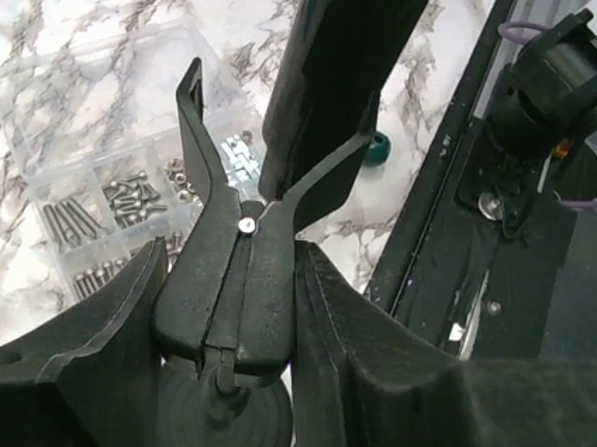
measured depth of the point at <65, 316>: 9 centimeters
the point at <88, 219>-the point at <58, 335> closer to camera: the point at <58, 335>
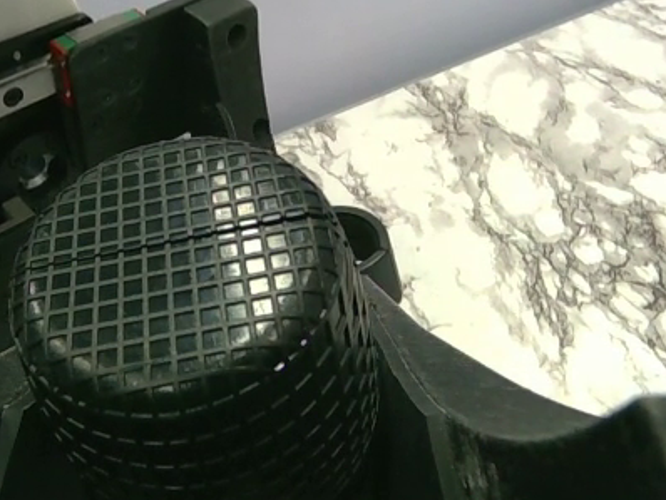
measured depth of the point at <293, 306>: 8 centimeters
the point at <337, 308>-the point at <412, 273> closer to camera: the point at <337, 308>
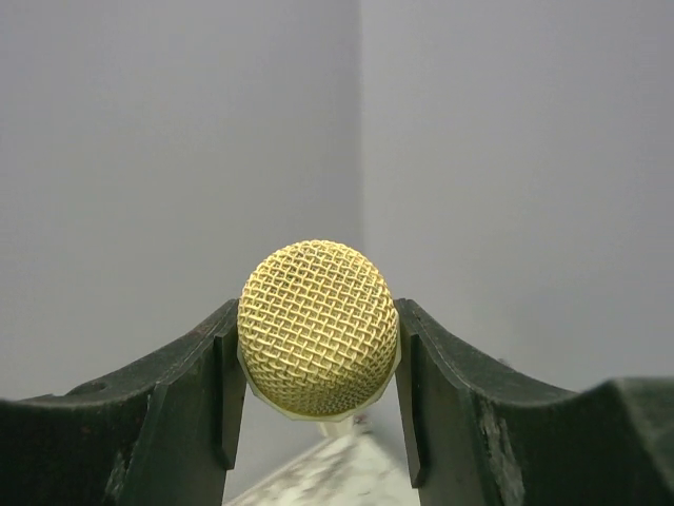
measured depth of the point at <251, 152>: 49 centimeters
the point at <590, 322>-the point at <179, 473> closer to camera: the point at <179, 473>
